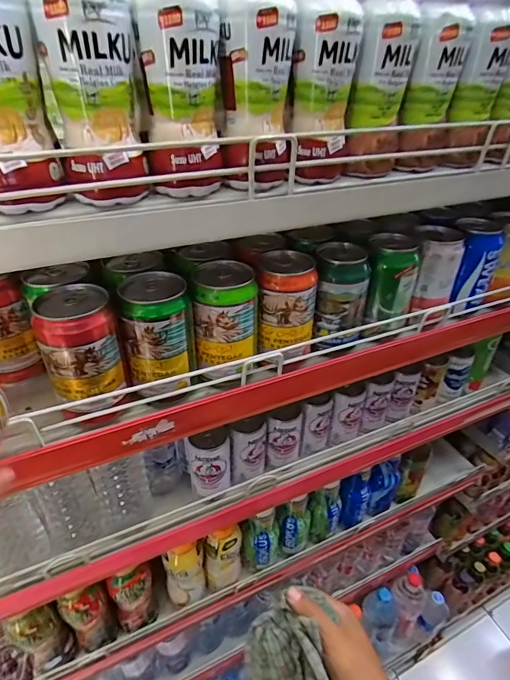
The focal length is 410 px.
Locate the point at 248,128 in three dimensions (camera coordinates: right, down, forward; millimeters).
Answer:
(-5, -151, 292)

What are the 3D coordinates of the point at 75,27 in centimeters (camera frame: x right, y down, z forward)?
(-9.5, -16.6, 21.7)

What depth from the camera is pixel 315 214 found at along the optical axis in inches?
23.58

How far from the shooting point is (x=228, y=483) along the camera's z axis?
1.811 ft

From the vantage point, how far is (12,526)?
44.5 centimetres

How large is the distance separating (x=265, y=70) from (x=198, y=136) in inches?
2.36

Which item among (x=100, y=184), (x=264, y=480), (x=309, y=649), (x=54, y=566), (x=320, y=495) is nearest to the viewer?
(x=100, y=184)

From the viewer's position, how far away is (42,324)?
0.321m

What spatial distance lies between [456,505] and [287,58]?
108.8cm

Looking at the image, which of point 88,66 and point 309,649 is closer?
point 88,66

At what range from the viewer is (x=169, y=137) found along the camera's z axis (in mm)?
273

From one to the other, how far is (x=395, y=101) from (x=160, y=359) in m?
0.284

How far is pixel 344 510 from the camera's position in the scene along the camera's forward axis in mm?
733

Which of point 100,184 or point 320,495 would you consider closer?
point 100,184

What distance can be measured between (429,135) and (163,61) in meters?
0.224

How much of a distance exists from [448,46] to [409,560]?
109.0 centimetres

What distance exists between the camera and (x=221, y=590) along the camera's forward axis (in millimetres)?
655

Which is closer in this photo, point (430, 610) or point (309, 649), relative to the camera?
point (309, 649)

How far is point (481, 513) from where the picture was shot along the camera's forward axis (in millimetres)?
1133

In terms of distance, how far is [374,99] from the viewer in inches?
12.42

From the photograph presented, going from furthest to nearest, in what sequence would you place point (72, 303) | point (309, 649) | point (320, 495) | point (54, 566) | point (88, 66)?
point (320, 495) → point (54, 566) → point (309, 649) → point (72, 303) → point (88, 66)

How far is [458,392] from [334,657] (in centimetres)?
43.9

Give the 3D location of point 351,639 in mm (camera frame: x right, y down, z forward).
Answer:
(96, 301, 411)
